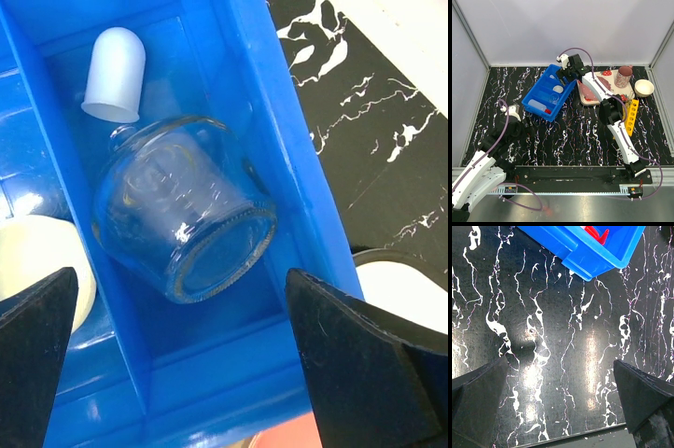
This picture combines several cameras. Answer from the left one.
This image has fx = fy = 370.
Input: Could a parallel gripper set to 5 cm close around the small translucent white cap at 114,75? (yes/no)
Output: Yes.
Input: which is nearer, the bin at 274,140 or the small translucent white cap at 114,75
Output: The bin.
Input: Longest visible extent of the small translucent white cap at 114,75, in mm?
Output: ~45 mm.
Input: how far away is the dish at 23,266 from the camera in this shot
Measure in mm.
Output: ~185 mm.
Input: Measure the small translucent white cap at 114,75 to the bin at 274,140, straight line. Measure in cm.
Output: ~9.0 cm.
